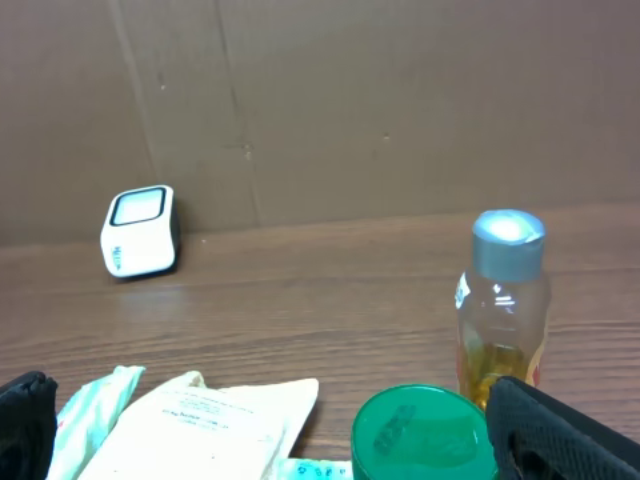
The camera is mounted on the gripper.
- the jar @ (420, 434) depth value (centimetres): 19.8
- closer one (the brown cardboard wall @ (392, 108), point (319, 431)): point (319, 431)
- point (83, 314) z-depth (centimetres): 48.5
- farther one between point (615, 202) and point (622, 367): point (615, 202)
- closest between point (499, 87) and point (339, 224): point (499, 87)
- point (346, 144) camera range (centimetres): 59.0
